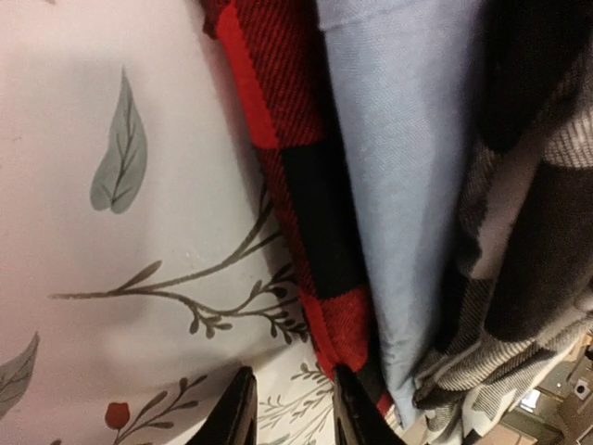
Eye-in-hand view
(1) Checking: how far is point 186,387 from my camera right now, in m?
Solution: around 0.078 m
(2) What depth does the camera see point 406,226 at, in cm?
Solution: around 5.8 cm
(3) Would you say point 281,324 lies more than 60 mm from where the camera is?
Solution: yes
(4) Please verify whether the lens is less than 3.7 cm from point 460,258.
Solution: no
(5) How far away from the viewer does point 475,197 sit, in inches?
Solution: around 2.2 in
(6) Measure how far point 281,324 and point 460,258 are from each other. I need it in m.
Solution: around 0.058 m
